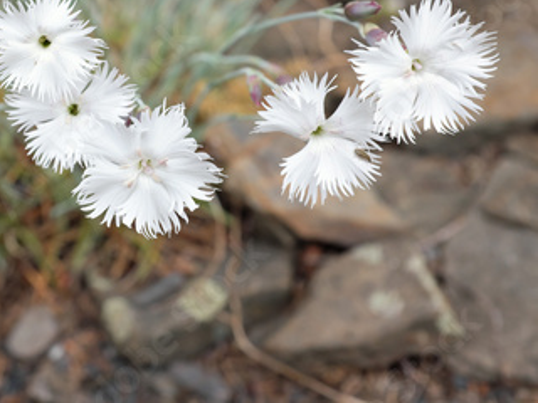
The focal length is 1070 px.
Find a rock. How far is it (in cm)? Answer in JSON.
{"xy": [295, 215], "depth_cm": 33.8}
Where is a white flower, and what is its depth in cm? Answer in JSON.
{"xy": [426, 69], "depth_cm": 23.3}
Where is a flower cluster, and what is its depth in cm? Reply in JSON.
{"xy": [94, 118], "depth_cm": 23.5}
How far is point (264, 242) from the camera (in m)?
0.352
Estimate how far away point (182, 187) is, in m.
0.238
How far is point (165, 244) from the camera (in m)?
0.361
